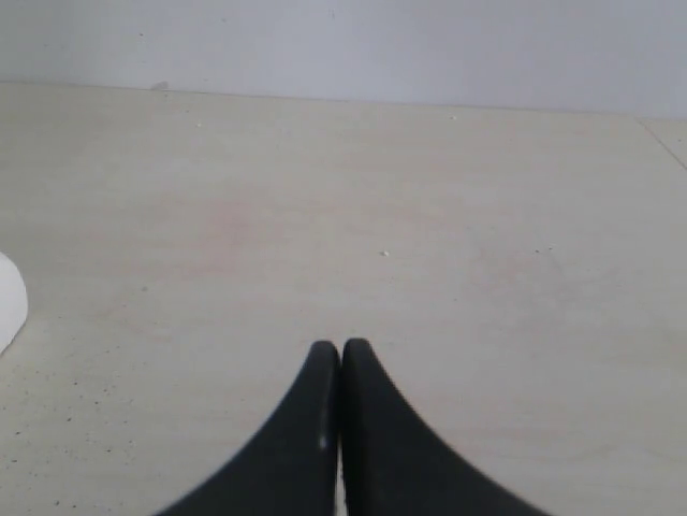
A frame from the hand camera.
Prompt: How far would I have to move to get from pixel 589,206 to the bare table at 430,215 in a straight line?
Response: Best guess: 15.6 cm.

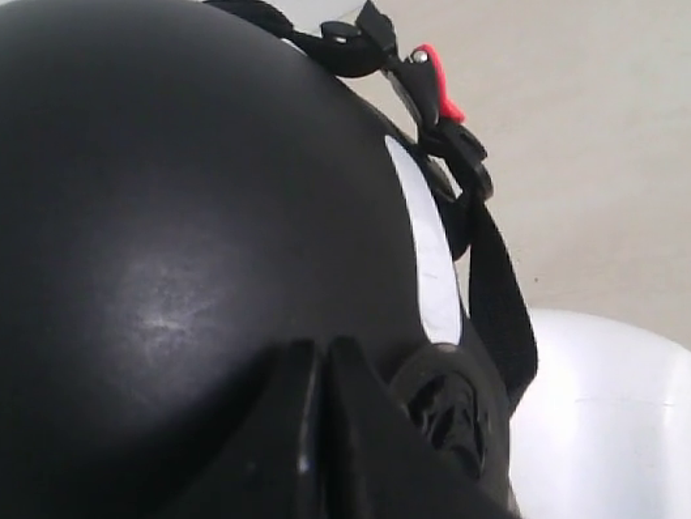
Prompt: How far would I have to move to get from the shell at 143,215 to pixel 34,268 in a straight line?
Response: Best guess: 1.8 cm.

